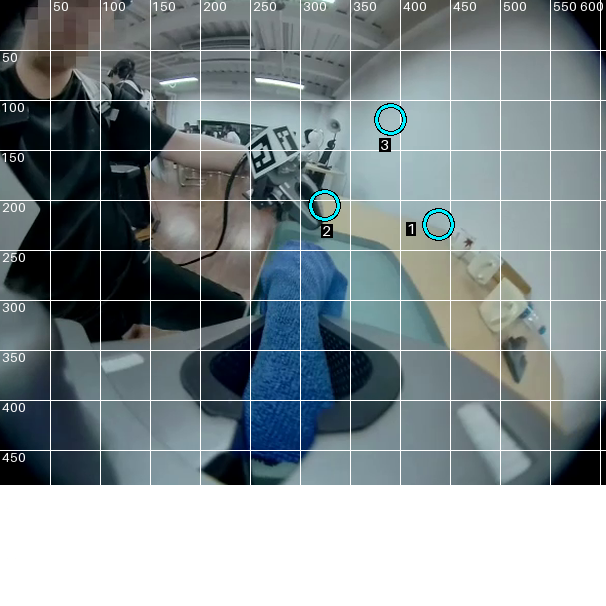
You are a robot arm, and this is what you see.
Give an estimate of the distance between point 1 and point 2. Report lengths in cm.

97.6 centimetres

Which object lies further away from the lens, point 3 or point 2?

point 3

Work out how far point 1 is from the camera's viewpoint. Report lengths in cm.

90.2 centimetres

